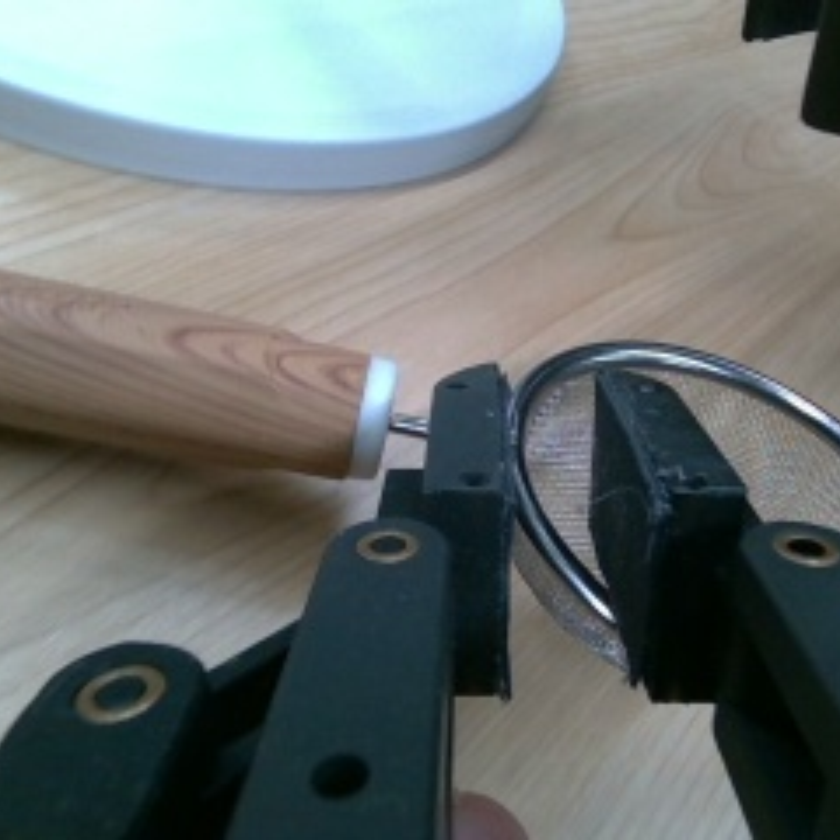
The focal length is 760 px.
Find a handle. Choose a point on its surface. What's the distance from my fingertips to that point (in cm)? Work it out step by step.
Where the fingertips would meet: pixel (540, 433), depth ≈ 11.2 cm
Handle: pixel (50, 362), depth ≈ 9.7 cm
Forward = object depth − fingertip depth = 9.7 − 11.2 = -1.5 cm
Right of the fingertips ≈ -6.4 cm
Down from the fingertips ≈ -0.9 cm
Distance = √(forward² + right² + down²) = √((-1.5)² + (-6.4)² + (-0.9)²) = 6.6 cm
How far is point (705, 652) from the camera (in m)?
0.071
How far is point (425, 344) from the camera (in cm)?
14.9
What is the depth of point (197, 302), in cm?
13.6
